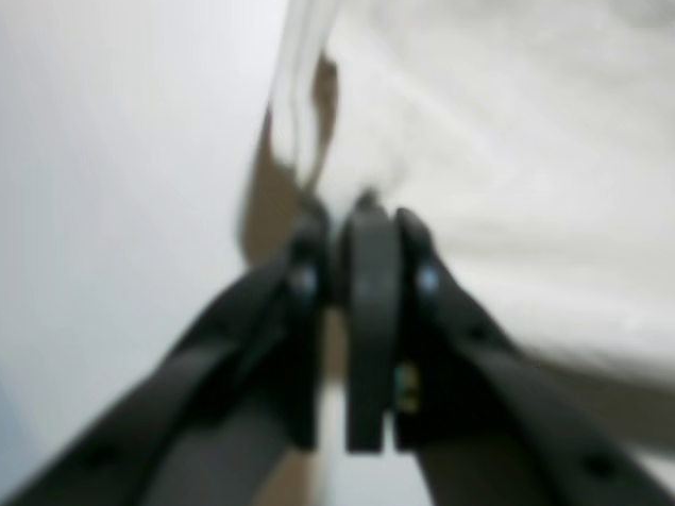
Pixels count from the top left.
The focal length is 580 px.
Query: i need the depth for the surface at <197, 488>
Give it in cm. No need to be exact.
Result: 7 cm
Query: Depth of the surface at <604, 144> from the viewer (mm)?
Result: 169 mm
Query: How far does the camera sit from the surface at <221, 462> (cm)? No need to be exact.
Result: 8 cm
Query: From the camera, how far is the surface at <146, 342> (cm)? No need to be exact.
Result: 15 cm
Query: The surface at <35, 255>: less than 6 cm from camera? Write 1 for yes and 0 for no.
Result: 0
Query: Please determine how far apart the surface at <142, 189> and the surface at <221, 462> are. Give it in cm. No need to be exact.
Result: 10 cm
